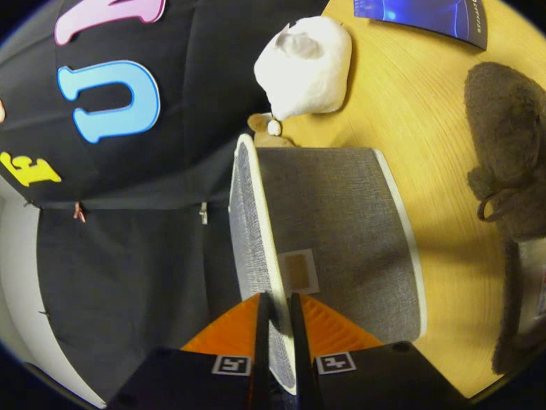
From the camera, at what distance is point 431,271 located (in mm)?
208

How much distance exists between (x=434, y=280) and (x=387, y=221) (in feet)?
0.350

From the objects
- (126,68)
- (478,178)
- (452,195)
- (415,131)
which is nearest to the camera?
(478,178)

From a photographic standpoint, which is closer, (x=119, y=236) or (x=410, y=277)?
(x=410, y=277)

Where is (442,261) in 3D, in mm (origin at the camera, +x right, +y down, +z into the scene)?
(182, 71, 194)

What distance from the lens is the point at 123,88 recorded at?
1.463 feet

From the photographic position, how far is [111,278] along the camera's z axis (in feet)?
2.845

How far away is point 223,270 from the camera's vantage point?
97.8 cm

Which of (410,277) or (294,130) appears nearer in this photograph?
(410,277)

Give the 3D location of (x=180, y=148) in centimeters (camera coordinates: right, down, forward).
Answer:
(-34.5, -23.7, 78.5)

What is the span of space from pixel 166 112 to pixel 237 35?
33.7cm

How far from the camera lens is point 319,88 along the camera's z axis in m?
0.264

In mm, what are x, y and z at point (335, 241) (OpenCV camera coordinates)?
(52, 35, 185)

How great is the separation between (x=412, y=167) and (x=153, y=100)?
2.141 ft

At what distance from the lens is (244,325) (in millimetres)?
102

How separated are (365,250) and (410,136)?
15.9 cm

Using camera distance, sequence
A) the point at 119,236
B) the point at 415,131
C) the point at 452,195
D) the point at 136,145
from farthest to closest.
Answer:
the point at 119,236 → the point at 136,145 → the point at 415,131 → the point at 452,195

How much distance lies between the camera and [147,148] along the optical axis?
73.1cm

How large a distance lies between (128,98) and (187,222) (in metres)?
0.711

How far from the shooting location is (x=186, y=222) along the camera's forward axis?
104.5cm

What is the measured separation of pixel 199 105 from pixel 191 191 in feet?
1.768

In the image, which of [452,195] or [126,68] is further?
[126,68]

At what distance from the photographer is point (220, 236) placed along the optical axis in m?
1.041
